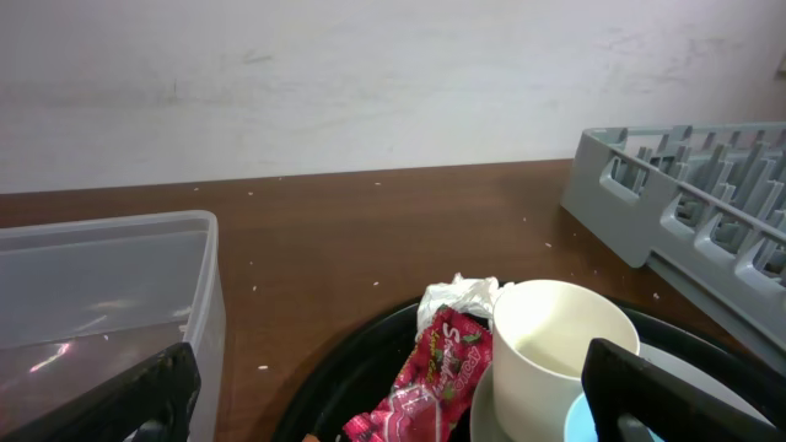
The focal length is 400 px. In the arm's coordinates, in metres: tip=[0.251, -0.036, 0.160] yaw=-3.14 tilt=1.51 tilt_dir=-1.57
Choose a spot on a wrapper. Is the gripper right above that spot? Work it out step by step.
Wrapper: pixel (429, 367)
Spot straight below the gripper: below the image
Error right in the image ≈ 0.028 m
Error up in the image ≈ 0.128 m
Image right, in the arm's axes = (cos(yaw), sin(yaw)) = (cos(-3.14), sin(-3.14)) = (-1.000, -0.002)
Image up, in the arm's axes = (-sin(yaw), cos(yaw)) = (0.002, -1.000)
Move = error right × image right + error up × image up = 0.028 × (-1.000, -0.002) + 0.128 × (0.002, -1.000) = (-0.028, -0.128) m
New position = tip + move = (0.251, -0.036) + (-0.028, -0.128) = (0.223, -0.164) m
Distance to move = √((-0.028)² + (-0.128)²) = 0.131 m
Lined up (within 0.02 m)? 0.131 ≥ 0.02, so no
